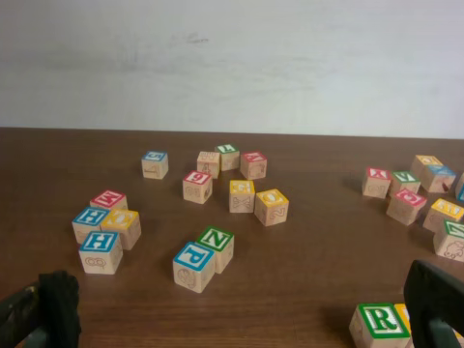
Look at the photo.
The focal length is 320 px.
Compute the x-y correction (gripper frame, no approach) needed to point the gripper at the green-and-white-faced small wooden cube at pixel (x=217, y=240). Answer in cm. left by 1.4 centimeters / down by 12.5 centimeters
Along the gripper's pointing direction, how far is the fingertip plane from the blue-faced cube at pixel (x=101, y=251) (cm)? 16.2 centimeters
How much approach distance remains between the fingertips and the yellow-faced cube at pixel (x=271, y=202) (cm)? 25.3 centimeters
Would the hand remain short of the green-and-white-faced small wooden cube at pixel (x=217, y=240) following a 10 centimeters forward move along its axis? yes
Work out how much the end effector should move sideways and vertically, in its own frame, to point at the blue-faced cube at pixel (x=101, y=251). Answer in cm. left by 12.2 centimeters / down by 12.3 centimeters
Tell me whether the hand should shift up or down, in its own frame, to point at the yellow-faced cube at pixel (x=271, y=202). down
